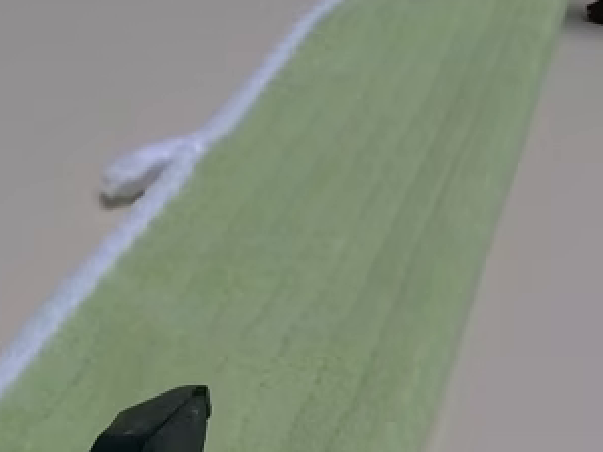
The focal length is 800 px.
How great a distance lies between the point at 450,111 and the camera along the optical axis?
33.0 centimetres

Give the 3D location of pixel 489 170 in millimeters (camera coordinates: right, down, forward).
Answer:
(71, -21, 304)

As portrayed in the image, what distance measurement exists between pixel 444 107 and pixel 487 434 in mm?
157

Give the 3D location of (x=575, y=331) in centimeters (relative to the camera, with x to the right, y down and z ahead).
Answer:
(8.7, 3.4, 24.6)

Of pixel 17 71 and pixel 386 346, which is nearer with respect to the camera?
pixel 386 346

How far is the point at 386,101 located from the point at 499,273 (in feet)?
0.323

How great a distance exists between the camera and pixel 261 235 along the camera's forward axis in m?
0.268

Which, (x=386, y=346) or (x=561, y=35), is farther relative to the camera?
(x=561, y=35)

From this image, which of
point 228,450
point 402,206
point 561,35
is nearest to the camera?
point 228,450

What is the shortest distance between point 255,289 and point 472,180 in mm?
99

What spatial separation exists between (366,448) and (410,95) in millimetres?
175

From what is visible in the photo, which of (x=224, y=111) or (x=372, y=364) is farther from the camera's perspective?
(x=224, y=111)

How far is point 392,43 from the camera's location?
1.206ft

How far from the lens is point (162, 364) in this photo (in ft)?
0.736

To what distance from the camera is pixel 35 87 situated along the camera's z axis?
0.349 metres

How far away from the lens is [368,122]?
12.66 inches

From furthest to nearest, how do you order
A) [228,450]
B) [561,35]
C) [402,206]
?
[561,35], [402,206], [228,450]

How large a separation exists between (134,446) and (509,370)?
0.160 m

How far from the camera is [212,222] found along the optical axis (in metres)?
0.271

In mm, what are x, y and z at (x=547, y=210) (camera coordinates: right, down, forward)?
(91, -5, 292)

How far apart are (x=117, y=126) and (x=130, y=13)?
0.096 m

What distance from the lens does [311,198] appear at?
28.3 centimetres

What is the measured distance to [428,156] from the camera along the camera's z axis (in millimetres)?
307
